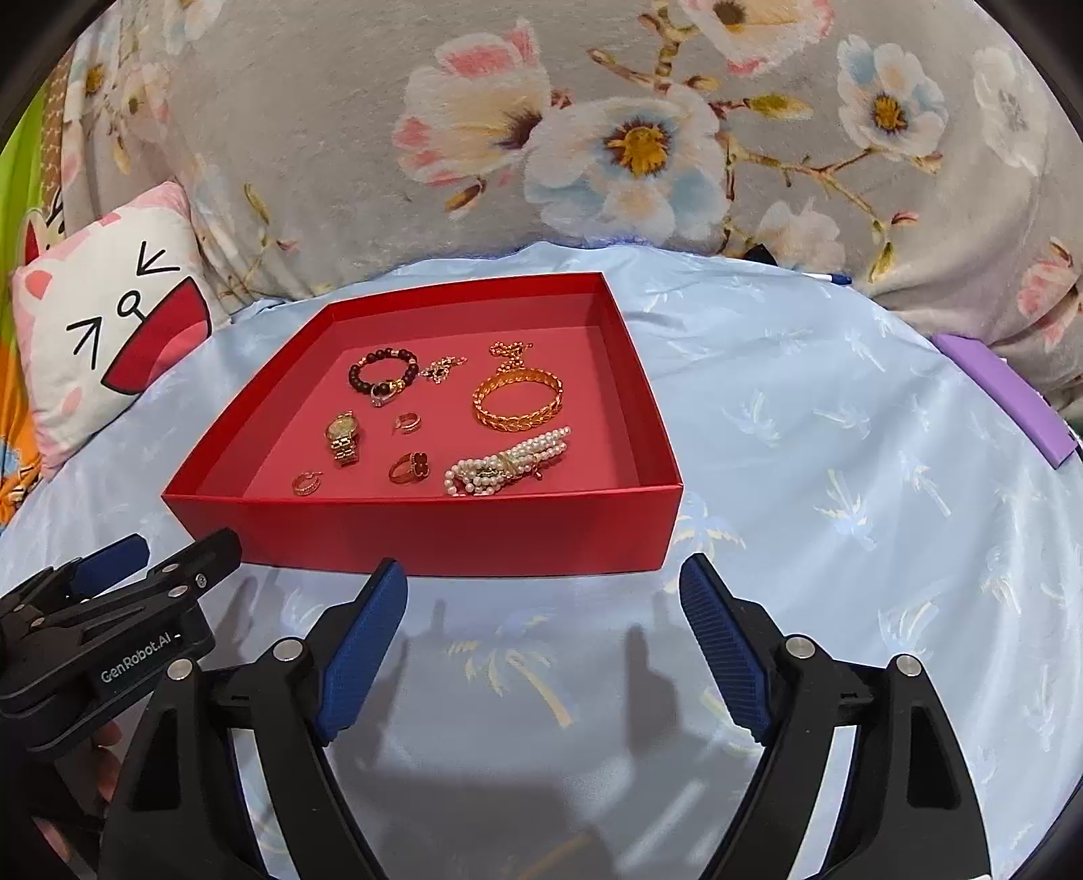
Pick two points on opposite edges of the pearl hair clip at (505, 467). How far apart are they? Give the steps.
Actual size ≈ 6.4 cm
Endpoints: (444, 488), (566, 448)
Apparent size = √((566 − 444)² + (488 − 448)²) = 128 px
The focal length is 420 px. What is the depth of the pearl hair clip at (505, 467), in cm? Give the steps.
Distance from the camera = focal length × actual size ÷ apparent size = 420 × 6.4 ÷ 128 = 21.0 cm
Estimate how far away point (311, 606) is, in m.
0.157
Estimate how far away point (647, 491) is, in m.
0.133
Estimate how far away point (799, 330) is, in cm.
29.8
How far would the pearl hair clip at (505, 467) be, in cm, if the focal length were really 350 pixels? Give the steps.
Distance from the camera = focal length × actual size ÷ apparent size = 350 × 6.4 ÷ 128 = 17.5 cm
